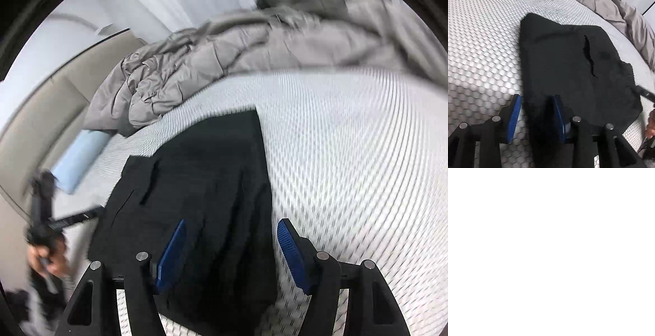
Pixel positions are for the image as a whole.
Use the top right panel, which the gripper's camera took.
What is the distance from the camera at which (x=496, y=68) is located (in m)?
0.15

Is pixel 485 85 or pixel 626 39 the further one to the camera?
pixel 626 39

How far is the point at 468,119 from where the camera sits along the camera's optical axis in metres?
0.11

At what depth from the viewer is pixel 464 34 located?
0.452 ft

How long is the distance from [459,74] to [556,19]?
28.0cm

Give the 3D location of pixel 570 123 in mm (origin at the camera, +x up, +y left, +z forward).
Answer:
(-31, -15, 83)

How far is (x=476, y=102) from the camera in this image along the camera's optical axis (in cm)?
12.2

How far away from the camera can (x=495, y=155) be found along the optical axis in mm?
48

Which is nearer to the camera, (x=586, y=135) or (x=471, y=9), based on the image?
(x=586, y=135)

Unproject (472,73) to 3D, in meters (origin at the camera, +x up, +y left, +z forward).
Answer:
(0.012, 0.111, 0.129)

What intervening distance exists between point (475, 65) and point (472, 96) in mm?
47

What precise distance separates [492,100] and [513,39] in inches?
4.52

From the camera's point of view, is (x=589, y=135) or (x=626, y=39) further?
(x=626, y=39)

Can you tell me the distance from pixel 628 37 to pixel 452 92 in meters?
0.88

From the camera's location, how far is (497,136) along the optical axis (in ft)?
0.21

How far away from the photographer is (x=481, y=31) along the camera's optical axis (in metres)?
0.16

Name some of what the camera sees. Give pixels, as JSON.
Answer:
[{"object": "white honeycomb mattress", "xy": [449, 36]}]

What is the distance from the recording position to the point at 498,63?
155mm
